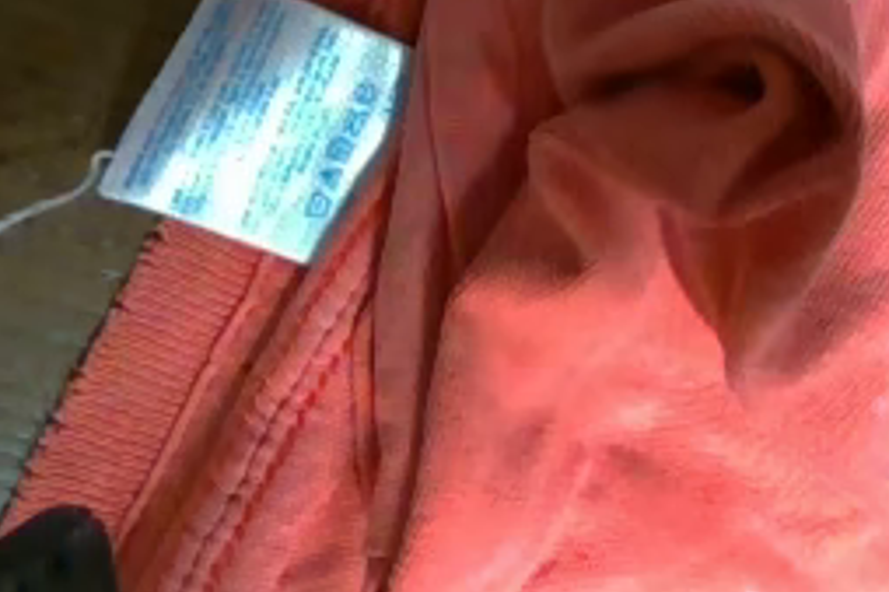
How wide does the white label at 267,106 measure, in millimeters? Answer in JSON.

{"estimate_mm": 28}

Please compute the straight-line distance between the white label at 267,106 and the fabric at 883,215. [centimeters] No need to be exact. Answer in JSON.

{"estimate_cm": 8}

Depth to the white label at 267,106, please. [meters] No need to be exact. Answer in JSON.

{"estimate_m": 0.14}

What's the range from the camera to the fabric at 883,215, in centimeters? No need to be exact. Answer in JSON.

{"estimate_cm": 14}

